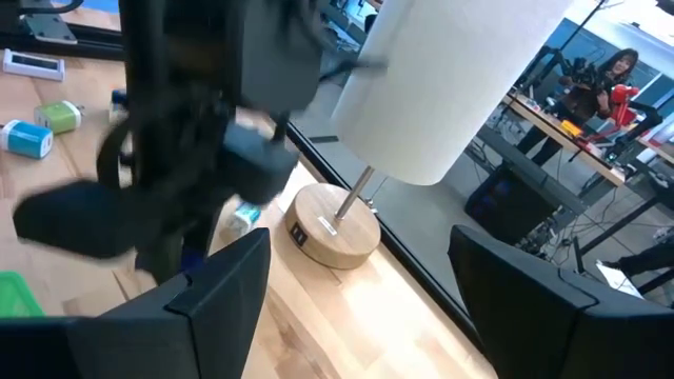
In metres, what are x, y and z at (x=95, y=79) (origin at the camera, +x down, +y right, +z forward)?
(-0.164, -0.367, 0.520)

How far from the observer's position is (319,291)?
1.410 ft

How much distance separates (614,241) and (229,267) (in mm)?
4637

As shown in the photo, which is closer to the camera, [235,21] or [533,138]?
[235,21]

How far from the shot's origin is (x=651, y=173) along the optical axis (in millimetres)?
3190

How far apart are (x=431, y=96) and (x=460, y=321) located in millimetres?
348

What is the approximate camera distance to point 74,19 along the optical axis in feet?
1.942

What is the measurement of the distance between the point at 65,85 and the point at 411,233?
204.6 centimetres

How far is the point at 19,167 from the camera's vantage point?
0.360m

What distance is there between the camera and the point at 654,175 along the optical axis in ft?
10.401

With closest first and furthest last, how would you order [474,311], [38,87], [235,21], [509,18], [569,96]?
1. [474,311]
2. [235,21]
3. [509,18]
4. [38,87]
5. [569,96]

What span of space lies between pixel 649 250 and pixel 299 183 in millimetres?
3996

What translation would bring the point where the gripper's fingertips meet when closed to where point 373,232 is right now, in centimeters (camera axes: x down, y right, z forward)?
(4.9, 4.5, 40.2)

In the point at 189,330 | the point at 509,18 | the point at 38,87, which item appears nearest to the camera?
the point at 189,330

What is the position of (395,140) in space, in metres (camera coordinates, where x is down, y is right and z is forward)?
(-0.046, 0.060, 0.344)

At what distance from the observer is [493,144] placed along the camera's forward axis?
2.837m

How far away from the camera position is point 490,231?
9.153 ft

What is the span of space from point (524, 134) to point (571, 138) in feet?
2.003

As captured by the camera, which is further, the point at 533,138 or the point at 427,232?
the point at 533,138

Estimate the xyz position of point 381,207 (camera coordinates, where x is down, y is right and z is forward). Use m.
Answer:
(0.142, 0.310, 2.321)

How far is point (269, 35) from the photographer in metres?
0.153

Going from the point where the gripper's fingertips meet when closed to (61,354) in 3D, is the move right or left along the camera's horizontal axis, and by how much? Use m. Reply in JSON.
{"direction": "left", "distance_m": 0.039}

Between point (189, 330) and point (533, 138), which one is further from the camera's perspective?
point (533, 138)

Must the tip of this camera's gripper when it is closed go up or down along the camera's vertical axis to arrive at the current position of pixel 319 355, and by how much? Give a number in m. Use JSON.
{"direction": "down", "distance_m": 0.162}

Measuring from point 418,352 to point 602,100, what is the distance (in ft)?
10.147

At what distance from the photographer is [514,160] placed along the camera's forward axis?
103.86 inches

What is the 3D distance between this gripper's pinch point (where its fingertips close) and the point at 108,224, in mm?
128
